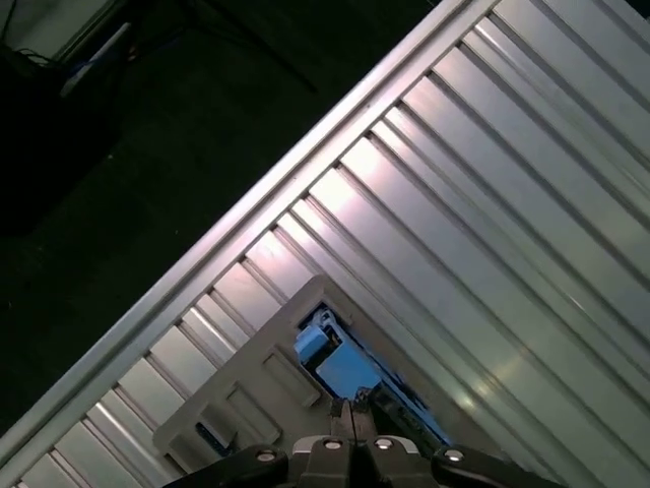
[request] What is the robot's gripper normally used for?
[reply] Grasping and moving objects
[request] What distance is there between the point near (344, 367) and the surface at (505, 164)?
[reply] Roughly 26 cm
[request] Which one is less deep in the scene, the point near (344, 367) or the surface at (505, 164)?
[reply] The point near (344, 367)
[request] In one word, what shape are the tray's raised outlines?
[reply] Rectangular
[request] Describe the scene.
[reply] A dark gripper reaches in from the bottom edge over a grey tray that holds a blue and black object. The tray lies on a shiny, silvery ridged surface that crosses the view diagonally. The area beyond the surface, at the upper left, is very dark.
